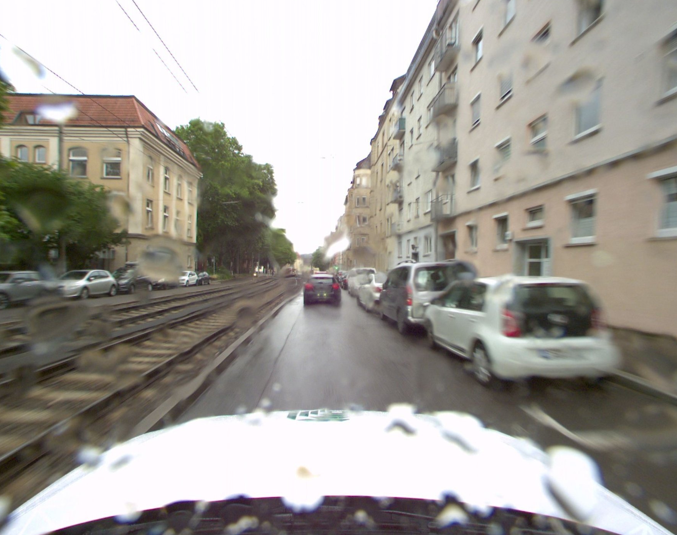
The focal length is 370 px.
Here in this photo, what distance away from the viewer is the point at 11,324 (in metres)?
8.78

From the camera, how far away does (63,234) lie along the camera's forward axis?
1924cm

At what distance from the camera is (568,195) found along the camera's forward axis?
34.8 ft

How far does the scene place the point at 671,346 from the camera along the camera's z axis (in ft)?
23.4

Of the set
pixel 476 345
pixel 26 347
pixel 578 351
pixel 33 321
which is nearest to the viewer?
pixel 578 351

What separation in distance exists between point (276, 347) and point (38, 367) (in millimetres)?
3875

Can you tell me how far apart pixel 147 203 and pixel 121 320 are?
90.6 ft

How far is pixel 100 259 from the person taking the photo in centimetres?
3023

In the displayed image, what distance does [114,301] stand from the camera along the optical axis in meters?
16.7

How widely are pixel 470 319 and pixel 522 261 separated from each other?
8.95 m

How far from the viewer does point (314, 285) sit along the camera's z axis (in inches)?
655

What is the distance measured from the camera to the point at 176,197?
4093cm

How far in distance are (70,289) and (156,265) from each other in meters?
19.9

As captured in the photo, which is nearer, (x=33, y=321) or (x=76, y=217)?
(x=33, y=321)

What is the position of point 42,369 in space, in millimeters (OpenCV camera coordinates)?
(-4504, 1533, 5329)

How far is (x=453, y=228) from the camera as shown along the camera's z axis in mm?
19237

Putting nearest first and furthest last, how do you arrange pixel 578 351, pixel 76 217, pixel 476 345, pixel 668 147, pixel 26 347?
pixel 578 351 < pixel 476 345 < pixel 26 347 < pixel 668 147 < pixel 76 217

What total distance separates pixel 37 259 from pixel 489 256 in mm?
27140

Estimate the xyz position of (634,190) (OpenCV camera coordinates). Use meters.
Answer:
(6.35, -1.63, 8.53)

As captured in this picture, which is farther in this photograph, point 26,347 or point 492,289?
point 26,347

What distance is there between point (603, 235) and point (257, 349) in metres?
8.52

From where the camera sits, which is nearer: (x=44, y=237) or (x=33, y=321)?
(x=33, y=321)

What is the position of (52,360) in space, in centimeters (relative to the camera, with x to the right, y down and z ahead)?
(-457, 147, 561)
